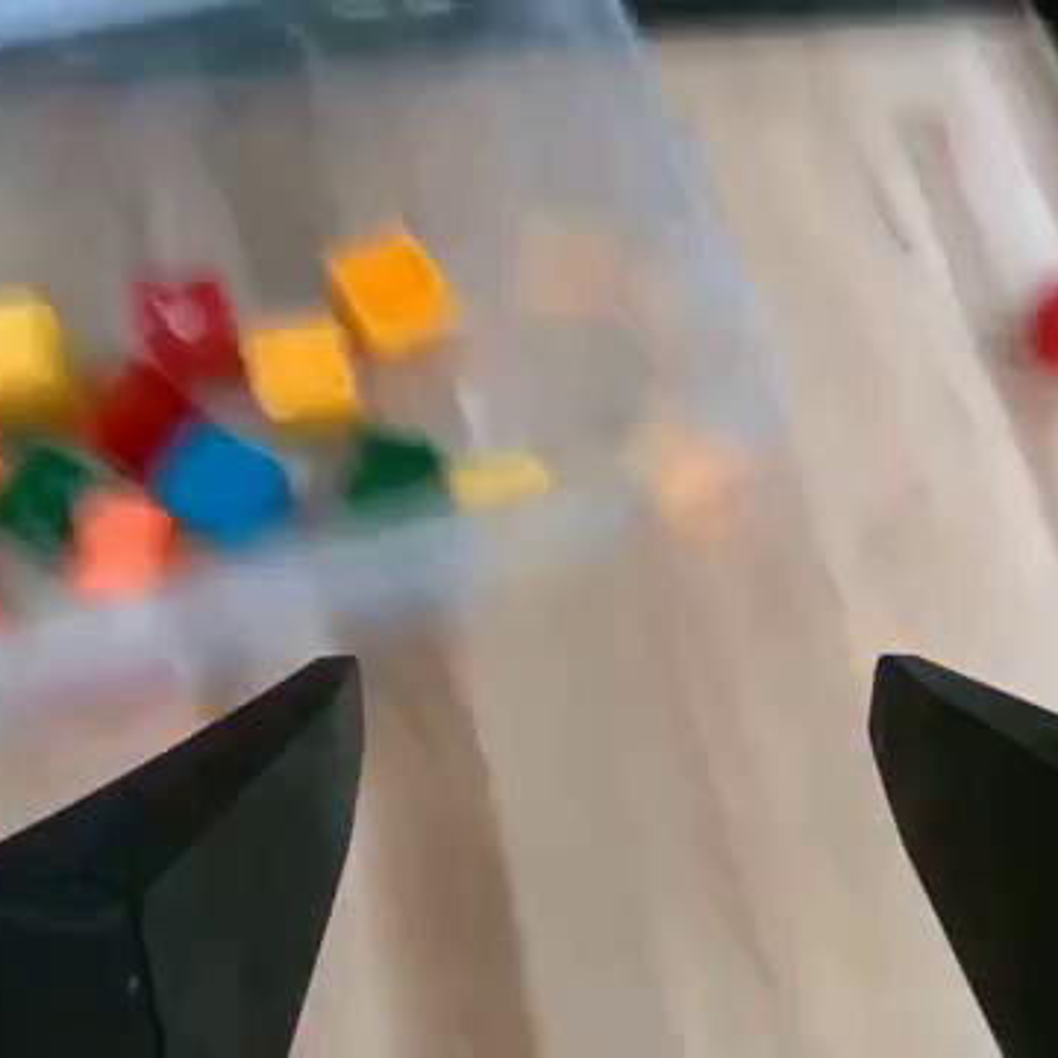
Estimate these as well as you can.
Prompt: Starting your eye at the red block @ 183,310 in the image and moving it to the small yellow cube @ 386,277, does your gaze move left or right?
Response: Right.

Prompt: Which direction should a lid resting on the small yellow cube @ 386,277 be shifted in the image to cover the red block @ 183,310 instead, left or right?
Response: Left.

